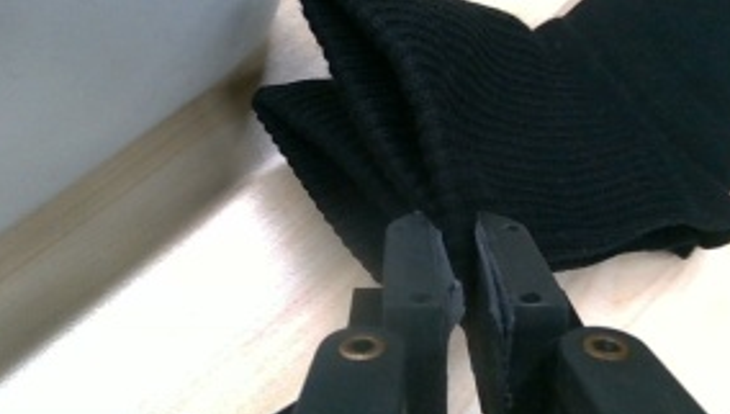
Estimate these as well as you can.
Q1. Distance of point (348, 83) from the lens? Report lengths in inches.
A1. Its depth is about 4.9 in.

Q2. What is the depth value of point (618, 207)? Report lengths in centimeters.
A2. That's 16.2 cm.

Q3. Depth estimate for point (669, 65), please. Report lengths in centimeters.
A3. Looks like 19.6 cm.

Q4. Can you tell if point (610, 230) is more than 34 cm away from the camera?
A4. No.

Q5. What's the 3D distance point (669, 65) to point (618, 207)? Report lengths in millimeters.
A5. They're about 70 mm apart.

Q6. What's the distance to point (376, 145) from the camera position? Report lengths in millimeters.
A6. Depth: 119 mm.

